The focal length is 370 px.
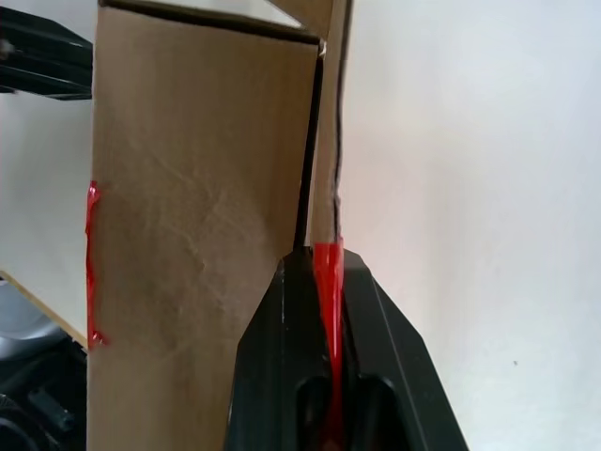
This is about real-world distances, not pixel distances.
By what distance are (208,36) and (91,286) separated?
80mm

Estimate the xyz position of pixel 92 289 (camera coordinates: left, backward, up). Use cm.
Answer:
(6.1, -11.1, -2.0)

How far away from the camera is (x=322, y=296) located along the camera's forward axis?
0.217ft

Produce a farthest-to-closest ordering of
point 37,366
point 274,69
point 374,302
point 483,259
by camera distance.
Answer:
point 37,366 > point 483,259 > point 274,69 > point 374,302

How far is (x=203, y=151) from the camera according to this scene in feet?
0.33

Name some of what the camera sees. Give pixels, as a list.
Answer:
- red strip (326, 282)

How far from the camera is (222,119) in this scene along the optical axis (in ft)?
0.33

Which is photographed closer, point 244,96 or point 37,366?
point 244,96

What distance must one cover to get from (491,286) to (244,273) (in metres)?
0.14

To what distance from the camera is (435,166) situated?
182mm

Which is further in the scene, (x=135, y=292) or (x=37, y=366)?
(x=37, y=366)

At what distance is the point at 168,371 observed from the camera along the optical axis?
11.0 centimetres

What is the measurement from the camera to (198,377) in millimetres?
108

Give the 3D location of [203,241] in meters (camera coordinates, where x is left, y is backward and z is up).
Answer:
(0.026, -0.105, -0.005)

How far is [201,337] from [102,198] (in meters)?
0.05

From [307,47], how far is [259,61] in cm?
1.3

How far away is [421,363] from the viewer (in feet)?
0.20

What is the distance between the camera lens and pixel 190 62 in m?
0.10
